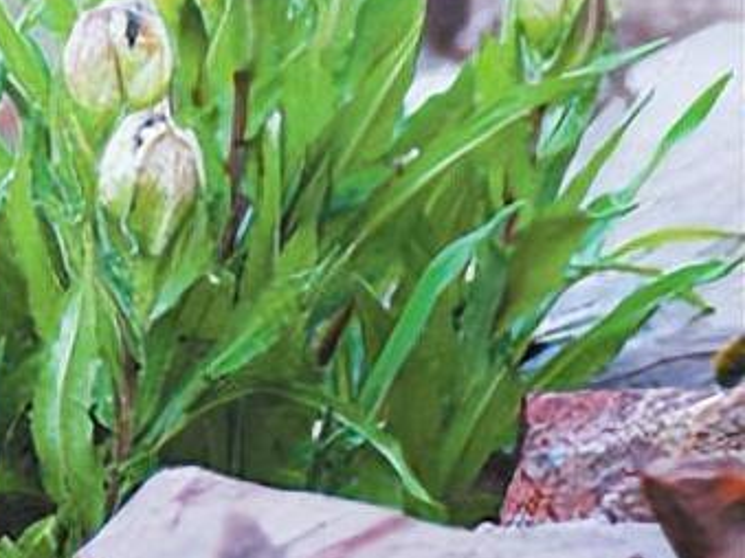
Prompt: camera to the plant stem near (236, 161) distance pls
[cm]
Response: 90 centimeters

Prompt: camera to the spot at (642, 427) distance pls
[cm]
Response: 89 centimeters

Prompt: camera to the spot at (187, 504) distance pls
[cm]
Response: 82 centimeters

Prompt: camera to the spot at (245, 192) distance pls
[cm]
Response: 91 centimeters

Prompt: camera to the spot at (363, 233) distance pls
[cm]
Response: 91 centimeters

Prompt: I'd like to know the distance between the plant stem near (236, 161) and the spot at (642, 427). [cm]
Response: 11 centimeters

